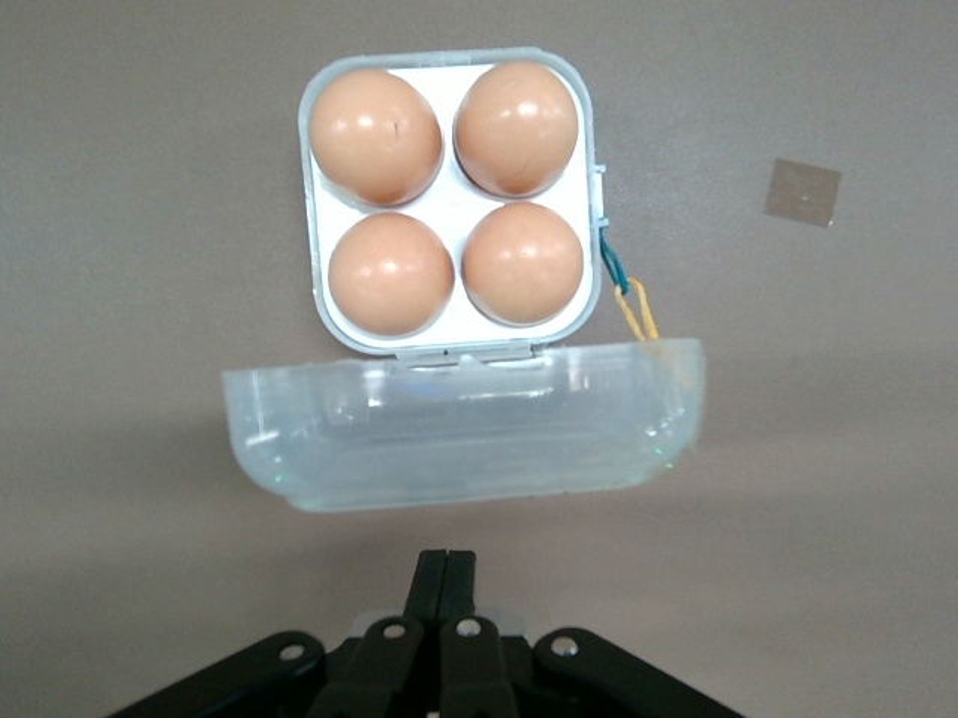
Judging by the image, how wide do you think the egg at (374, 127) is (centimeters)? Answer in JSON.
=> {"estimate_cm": 4.3}
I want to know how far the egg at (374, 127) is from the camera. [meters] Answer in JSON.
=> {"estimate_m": 0.177}
